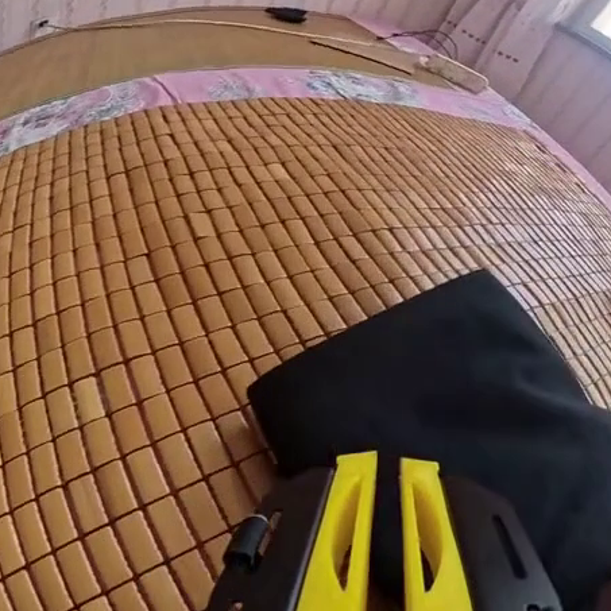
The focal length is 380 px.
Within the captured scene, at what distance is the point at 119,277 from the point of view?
371 mm

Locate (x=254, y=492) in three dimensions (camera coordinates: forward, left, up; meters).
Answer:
(0.250, 0.041, -0.129)

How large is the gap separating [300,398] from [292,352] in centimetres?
8.2

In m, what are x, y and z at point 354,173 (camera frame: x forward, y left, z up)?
(0.557, -0.061, 0.194)

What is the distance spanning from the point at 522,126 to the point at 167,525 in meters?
1.283

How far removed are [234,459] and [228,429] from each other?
2.4 centimetres

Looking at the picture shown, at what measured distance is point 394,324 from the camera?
29.6 cm

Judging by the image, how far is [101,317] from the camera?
0.337 m

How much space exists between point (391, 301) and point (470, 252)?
17.4 centimetres

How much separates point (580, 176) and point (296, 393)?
1095mm

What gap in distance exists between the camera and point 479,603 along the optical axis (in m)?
0.051

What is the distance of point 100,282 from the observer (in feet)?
1.194

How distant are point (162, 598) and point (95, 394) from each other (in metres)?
0.166

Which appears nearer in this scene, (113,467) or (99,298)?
(113,467)

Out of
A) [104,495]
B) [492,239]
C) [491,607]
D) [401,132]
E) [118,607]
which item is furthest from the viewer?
[401,132]

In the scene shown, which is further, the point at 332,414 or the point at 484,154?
the point at 484,154

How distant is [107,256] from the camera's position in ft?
1.270

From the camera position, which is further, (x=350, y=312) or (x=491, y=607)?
(x=350, y=312)

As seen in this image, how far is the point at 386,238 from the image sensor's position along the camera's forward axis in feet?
1.543

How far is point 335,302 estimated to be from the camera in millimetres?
387

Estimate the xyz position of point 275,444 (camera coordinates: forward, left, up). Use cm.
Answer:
(25.7, 2.3, -9.5)

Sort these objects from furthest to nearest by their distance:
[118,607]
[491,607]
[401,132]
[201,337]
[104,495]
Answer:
[401,132]
[201,337]
[104,495]
[118,607]
[491,607]

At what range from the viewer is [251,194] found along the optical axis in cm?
48.2
